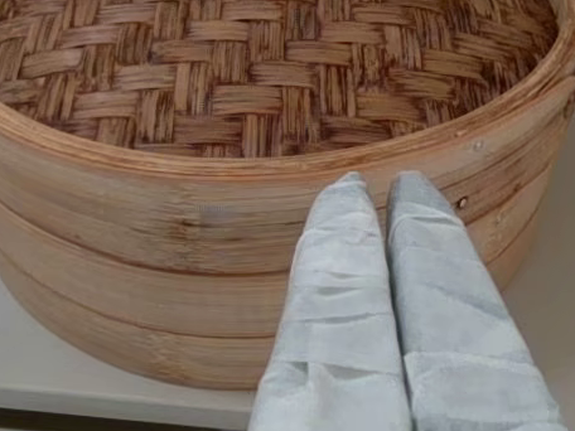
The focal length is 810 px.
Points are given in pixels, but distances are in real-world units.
The distance from the point at (318, 22) to the point at (377, 59) is 3 cm.
Judging by eye, the bamboo steamer lid at (255, 20) is 34 cm from the camera.
From the lens, the point at (377, 59) is about 33 cm away.
